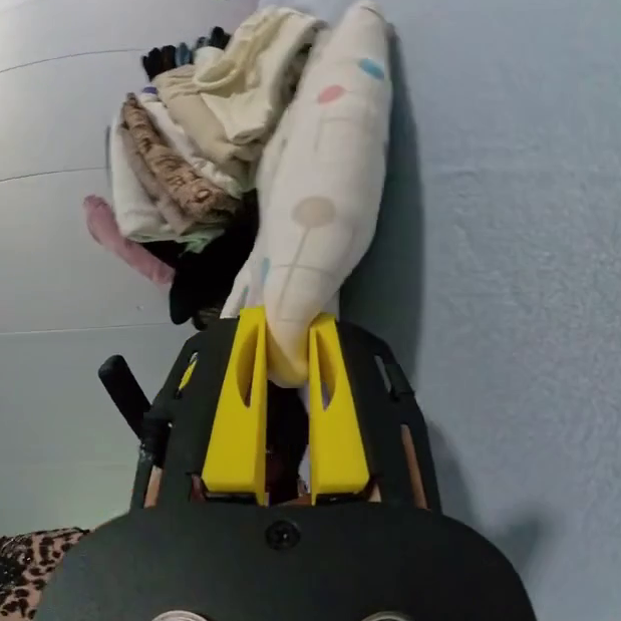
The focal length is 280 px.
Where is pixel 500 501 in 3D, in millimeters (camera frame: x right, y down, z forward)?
(136, 129, 141)

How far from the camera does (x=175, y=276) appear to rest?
59.1cm

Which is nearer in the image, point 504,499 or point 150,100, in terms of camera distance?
point 504,499

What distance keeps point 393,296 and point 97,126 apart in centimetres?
117.5

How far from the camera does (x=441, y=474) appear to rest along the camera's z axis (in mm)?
192

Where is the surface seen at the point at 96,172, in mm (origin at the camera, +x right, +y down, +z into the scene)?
(-749, -509, 747)

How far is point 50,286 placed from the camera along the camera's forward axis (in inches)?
27.83

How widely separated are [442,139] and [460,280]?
99 mm

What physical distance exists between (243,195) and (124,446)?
103.3cm

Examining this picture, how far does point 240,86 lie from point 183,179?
217 mm

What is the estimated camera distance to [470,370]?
17.6cm

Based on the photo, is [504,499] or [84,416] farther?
[84,416]

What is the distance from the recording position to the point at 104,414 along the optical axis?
32.65 inches

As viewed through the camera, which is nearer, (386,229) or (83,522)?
(386,229)

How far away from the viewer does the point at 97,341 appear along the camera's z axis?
811 millimetres

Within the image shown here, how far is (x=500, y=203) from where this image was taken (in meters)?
0.141

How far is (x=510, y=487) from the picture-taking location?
0.449ft

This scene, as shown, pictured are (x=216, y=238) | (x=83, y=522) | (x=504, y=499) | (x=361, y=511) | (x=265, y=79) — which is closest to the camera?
(x=361, y=511)

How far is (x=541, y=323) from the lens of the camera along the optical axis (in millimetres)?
130

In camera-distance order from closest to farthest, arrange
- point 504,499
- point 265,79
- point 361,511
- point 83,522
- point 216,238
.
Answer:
point 361,511 < point 504,499 < point 265,79 < point 216,238 < point 83,522

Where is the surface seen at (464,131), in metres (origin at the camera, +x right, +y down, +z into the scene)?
(0.102, -0.116, 0.147)

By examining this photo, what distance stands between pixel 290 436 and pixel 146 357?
719mm

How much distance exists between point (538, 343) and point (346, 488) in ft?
0.478
